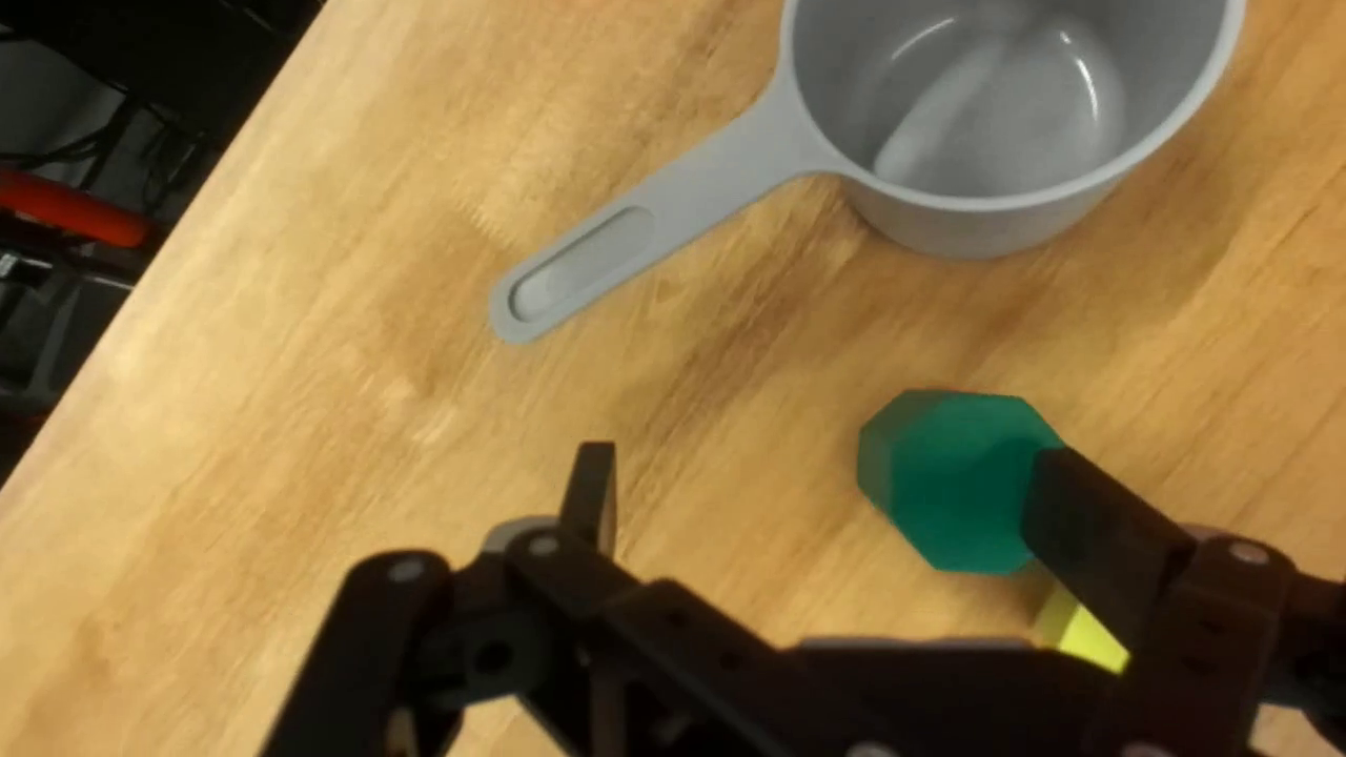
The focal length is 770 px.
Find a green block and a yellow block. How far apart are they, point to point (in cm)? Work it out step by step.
Green block: pixel (951, 443), depth ≈ 16.1 cm
Yellow block: pixel (1073, 632), depth ≈ 15.8 cm
Difference in the image plane ≈ 4.5 cm
Depth difference = 16.1 - 15.8 = 0.3 cm
Distance = √(difference in the image plane² + depth difference²) = √(4.5² + 0.3²) = 4.5 cm
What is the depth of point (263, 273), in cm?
28.1
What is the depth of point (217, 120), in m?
0.484
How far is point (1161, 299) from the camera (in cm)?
19.2
